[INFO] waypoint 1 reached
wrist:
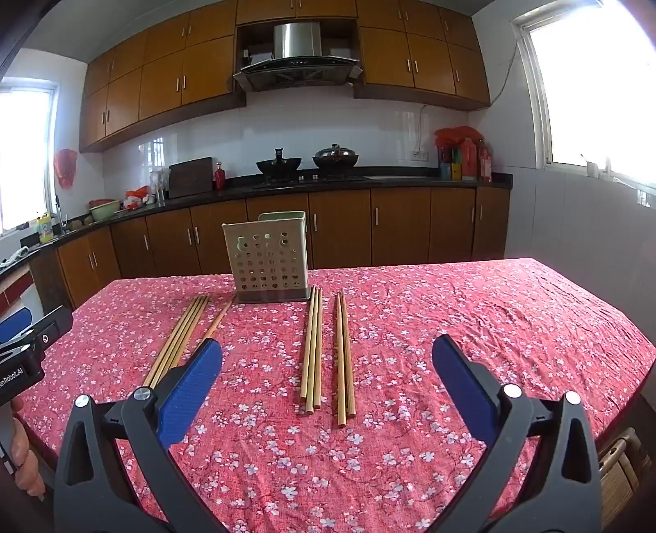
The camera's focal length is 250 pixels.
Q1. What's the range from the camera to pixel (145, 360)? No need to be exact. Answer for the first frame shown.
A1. about 271 mm

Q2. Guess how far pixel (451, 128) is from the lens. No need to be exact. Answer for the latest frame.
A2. about 1885 mm

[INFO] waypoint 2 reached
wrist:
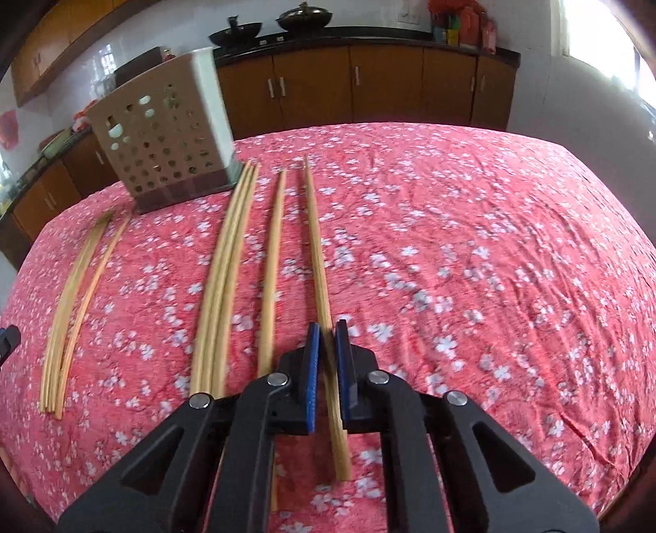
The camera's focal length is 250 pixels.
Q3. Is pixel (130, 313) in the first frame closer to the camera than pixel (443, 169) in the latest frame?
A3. no

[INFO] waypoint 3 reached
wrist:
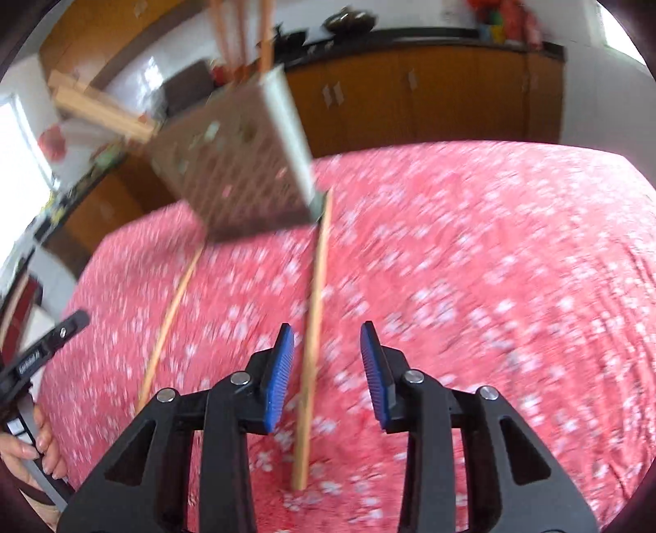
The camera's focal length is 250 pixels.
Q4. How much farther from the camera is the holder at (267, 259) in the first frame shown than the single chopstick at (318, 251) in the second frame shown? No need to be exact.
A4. 236 mm

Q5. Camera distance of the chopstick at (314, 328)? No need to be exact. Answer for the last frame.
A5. about 163 mm

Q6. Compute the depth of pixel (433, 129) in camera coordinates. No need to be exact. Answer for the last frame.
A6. about 1167 mm

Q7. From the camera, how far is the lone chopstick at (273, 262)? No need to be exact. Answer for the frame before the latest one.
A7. about 161 mm

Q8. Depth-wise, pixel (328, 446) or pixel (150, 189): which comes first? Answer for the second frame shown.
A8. pixel (328, 446)

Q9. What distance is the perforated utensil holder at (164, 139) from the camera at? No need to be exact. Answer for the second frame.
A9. about 174 mm

